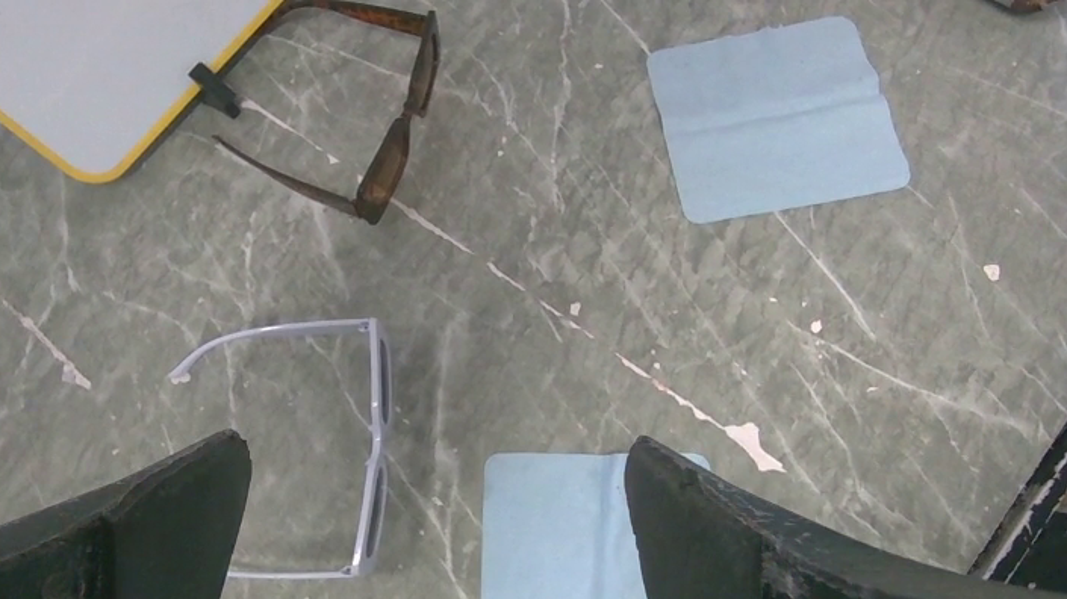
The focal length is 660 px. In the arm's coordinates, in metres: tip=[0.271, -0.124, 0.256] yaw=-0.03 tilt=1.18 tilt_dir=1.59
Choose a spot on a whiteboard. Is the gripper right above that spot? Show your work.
Whiteboard: pixel (71, 67)
Spot straight below the gripper: (499, 517)
Error right in the picture ≈ -0.267 m
Error up in the picture ≈ 0.278 m
Picture right, in the arm's axes = (cos(yaw), sin(yaw)) = (cos(-0.03), sin(-0.03)) = (1.000, -0.030)
Picture up, in the arm's axes = (-sin(yaw), cos(yaw)) = (0.030, 1.000)
Move = error right × picture right + error up × picture up = -0.267 × (1.000, -0.030) + 0.278 × (0.030, 1.000) = (-0.259, 0.286) m
New position = tip + move = (0.271, -0.124) + (-0.259, 0.286) = (0.012, 0.162) m
Length of the move = √((-0.259)² + 0.286²) = 0.386 m
Lined up (within 0.02 m)? 0.386 ≥ 0.02, so no
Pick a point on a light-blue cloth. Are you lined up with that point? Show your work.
Light-blue cloth: pixel (771, 102)
Spot straight below the gripper: (499, 517)
Error right in the picture ≈ 0.183 m
Error up in the picture ≈ 0.266 m
Picture right, in the arm's axes = (cos(yaw), sin(yaw)) = (cos(-0.03), sin(-0.03)) = (1.000, -0.030)
Picture up, in the arm's axes = (-sin(yaw), cos(yaw)) = (0.030, 1.000)
Move = error right × picture right + error up × picture up = 0.183 × (1.000, -0.030) + 0.266 × (0.030, 1.000) = (0.191, 0.261) m
New position = tip + move = (0.271, -0.124) + (0.191, 0.261) = (0.462, 0.137) m
Length of the move = √(0.191² + 0.261²) = 0.323 m
Lined up (within 0.02 m)? 0.323 ≥ 0.02, so no
